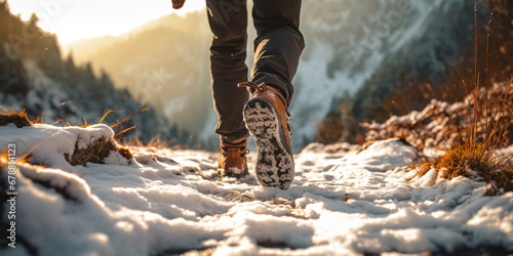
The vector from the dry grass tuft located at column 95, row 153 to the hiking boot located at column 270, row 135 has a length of 20.3 inches.
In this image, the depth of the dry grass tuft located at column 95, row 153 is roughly 38.2 inches.
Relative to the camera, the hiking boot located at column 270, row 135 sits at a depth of 34.1 inches.
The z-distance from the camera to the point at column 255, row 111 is 33.5 inches.
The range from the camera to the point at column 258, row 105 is 33.1 inches.
